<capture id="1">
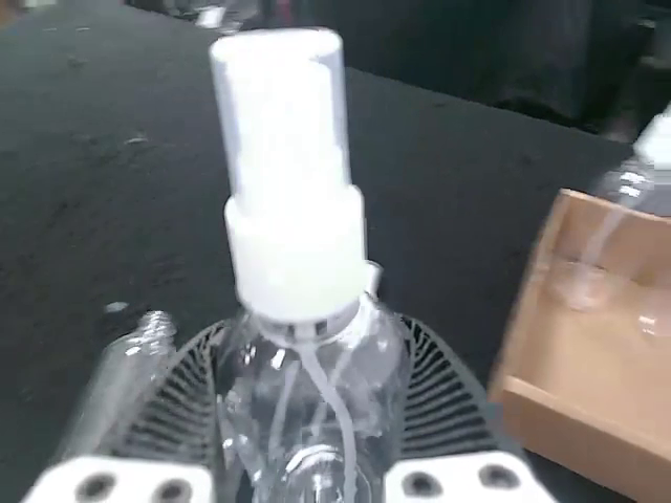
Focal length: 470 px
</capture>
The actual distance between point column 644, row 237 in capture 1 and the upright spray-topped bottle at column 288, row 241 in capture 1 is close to 11.1 inches.
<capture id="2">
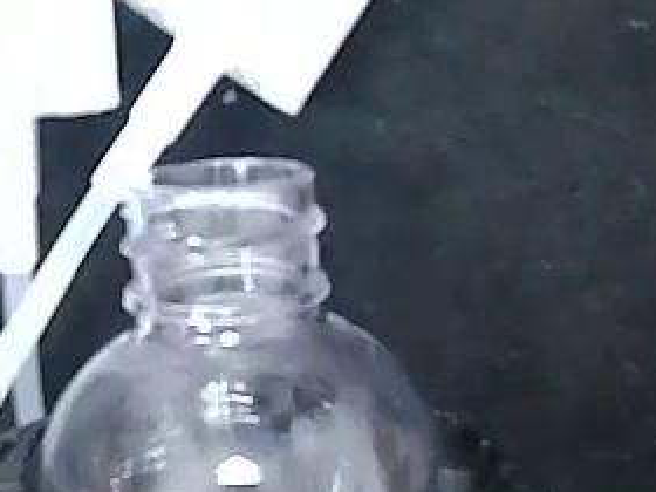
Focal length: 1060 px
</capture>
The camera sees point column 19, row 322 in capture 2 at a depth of 4.7 inches.
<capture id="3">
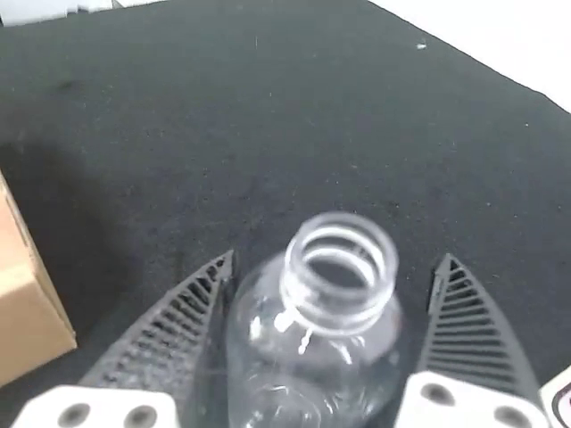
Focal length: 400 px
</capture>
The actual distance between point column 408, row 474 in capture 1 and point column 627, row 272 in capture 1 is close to 11.3 inches.
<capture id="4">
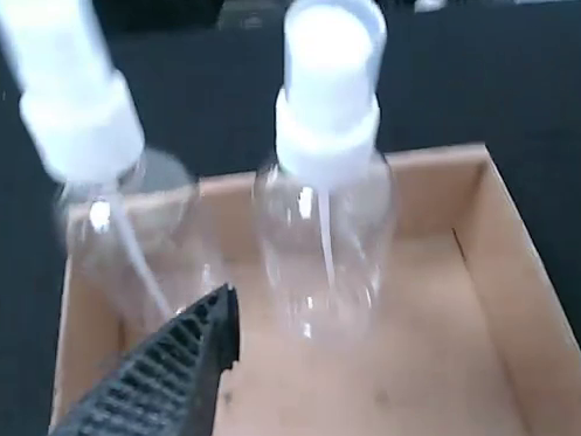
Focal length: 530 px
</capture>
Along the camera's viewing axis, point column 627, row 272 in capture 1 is 11.9 inches out.
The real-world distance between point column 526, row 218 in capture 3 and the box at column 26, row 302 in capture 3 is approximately 9.7 inches.
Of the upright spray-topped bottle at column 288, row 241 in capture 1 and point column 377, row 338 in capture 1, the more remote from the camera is point column 377, row 338 in capture 1.
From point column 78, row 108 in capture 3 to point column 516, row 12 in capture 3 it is 13.1 inches.
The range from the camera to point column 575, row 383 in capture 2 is 5.3 inches.
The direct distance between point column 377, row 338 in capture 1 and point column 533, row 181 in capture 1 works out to 11.7 inches.
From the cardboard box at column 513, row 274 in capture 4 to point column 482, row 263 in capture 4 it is 0.9 inches.
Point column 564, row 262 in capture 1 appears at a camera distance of 12.1 inches.
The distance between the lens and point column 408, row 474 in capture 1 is 3.0 inches.
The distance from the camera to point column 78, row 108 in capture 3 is 10.6 inches.
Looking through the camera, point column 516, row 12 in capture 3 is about 12.5 inches away.
